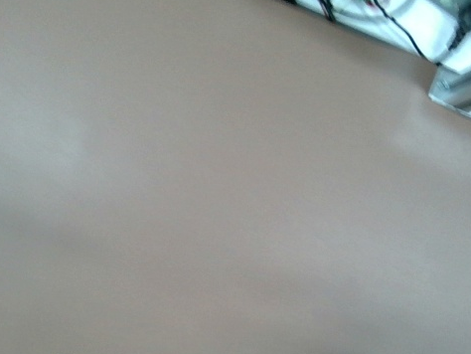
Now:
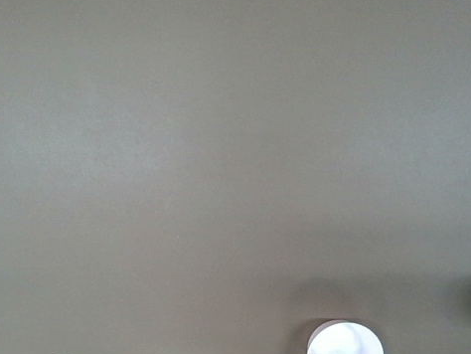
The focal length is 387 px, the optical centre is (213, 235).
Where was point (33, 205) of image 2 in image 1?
out of view
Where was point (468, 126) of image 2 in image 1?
[314, 266]
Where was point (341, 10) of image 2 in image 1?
[209, 80]
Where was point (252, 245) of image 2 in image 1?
[15, 318]
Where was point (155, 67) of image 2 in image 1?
out of view
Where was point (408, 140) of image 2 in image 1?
[242, 258]
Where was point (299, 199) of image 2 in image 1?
[90, 282]
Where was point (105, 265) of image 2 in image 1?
out of view
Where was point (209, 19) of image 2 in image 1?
[51, 30]
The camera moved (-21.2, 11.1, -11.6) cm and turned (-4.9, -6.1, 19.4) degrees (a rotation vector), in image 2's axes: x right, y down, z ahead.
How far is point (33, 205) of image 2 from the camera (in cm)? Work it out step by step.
In image 1: out of view, so can't triangulate
Estimated depth ≈ 60.9 cm
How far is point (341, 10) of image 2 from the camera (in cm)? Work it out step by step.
In image 1: (209, 80)
Lens distortion: small
Corrected for the turn = (209, 80) rotated by (4.9, 6.1, -19.4) degrees = (191, 45)
Disparity in x = 191 − 341 = -150 px
Pixels from centre = 191 − 213 = -22 px
Depth = (focal length × move right − pixels from centre × move ahead) / disparity = (387 × (-21.2) − (-22) × (-11.6)) / (-150) = (-8204.4 − 255.2) / (-150) = -8459.6 / (-150) = 56.4 cm
